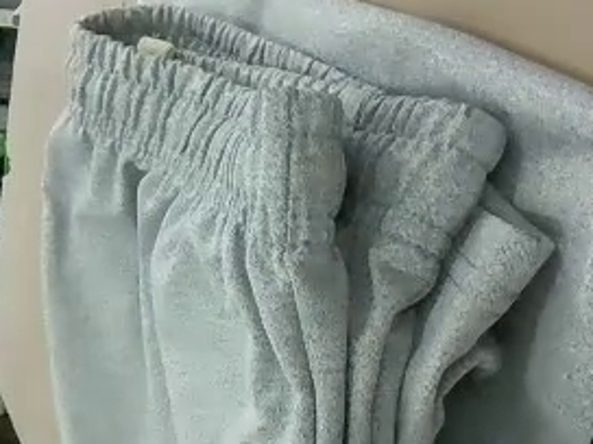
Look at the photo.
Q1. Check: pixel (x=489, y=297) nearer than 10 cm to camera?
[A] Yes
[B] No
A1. B

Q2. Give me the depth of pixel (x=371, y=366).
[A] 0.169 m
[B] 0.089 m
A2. A

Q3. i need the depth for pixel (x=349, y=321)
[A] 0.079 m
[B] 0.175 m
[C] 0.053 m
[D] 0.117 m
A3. B

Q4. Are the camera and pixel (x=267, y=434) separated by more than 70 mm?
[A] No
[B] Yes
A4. B

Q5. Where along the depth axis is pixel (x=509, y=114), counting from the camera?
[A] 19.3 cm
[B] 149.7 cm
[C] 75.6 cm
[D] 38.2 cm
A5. A

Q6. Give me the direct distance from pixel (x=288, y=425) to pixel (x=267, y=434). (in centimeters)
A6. 0.9 cm

